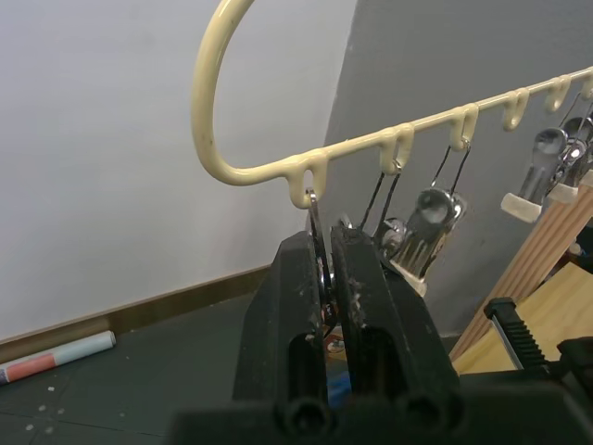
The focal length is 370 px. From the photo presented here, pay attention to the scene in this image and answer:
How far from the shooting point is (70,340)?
35.30 inches

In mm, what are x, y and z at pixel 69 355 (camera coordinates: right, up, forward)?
(-549, -320, 861)

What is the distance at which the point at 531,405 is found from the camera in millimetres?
48

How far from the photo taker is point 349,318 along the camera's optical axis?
0.068 metres

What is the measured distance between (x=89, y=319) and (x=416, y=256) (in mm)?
934

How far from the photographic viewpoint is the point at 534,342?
18.7cm

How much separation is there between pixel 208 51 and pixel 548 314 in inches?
20.04

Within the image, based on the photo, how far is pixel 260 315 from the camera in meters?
0.070

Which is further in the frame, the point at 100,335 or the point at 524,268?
the point at 100,335

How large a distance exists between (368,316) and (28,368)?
40.42 inches

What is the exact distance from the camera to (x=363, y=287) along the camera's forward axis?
0.233ft

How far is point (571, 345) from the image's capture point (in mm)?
161

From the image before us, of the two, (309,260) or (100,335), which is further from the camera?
(100,335)

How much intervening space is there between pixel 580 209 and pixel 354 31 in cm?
62.8

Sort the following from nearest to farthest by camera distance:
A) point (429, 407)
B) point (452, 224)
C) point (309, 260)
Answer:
point (429, 407) → point (309, 260) → point (452, 224)

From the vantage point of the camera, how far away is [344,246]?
0.085 meters

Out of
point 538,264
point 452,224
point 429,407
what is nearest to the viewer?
point 429,407

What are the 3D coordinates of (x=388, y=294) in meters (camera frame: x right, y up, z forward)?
(0.017, -0.014, 0.070)

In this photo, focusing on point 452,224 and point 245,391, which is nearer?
point 245,391

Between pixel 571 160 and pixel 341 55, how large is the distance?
0.799 metres

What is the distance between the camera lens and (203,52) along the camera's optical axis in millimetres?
81

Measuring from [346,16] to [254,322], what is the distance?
0.955 meters

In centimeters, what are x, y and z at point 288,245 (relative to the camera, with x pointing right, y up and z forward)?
(-0.3, -0.6, 9.0)
